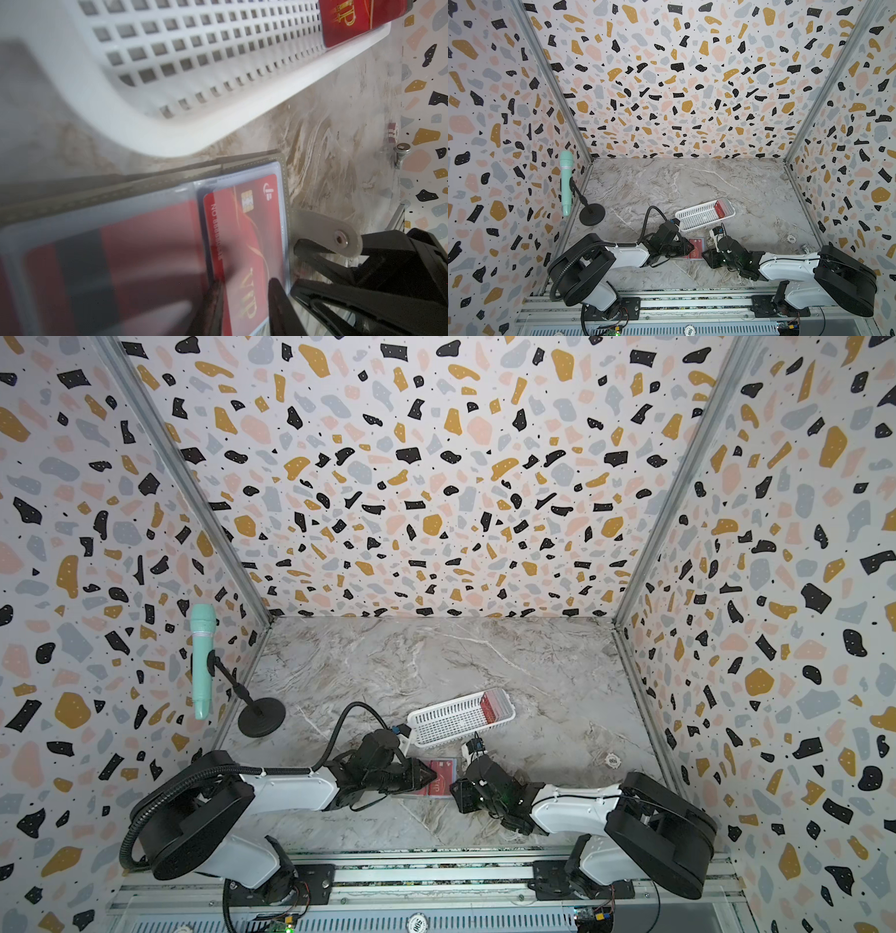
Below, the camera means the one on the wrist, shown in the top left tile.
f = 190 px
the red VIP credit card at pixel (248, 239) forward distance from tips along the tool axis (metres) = 0.026
